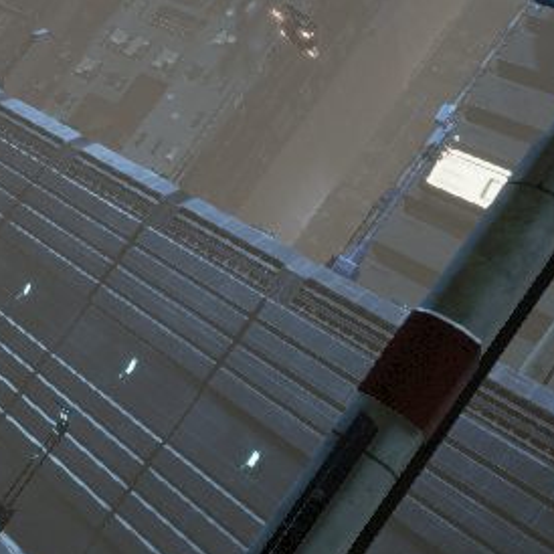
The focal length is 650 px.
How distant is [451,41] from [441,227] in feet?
144

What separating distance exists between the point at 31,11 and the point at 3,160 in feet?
90.3

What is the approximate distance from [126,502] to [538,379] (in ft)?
46.0

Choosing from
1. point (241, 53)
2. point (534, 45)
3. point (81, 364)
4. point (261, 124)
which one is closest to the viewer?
point (81, 364)

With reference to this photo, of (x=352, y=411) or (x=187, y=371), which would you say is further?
(x=187, y=371)

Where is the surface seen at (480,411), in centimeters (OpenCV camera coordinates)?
(589, 408, 1938)

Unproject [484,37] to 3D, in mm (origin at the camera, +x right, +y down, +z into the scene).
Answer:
(20738, -23934, 72262)

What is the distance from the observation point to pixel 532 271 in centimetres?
746

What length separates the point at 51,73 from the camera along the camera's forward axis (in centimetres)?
5055

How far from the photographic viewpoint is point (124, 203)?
26.1m

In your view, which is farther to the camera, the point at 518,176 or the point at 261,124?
the point at 261,124

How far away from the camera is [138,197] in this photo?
2616 centimetres

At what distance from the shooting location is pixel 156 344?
73.4ft

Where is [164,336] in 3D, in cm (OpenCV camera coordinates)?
(-403, 220, 2243)

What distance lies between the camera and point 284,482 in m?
19.5

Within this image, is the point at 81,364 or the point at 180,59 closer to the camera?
the point at 81,364

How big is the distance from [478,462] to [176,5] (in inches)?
1661

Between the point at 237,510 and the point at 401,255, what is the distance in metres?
18.8

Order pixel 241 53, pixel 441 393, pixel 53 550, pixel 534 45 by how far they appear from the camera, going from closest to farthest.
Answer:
pixel 441 393, pixel 53 550, pixel 534 45, pixel 241 53

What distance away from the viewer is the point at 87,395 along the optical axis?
22214mm

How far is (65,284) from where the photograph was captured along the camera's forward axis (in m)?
24.5

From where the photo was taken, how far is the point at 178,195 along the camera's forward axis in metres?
26.0

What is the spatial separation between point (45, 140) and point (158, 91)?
22327 millimetres
